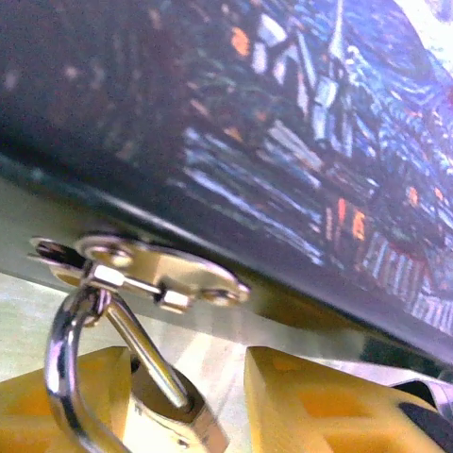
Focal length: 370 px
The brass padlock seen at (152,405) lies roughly 1.0 in from the fingertips.
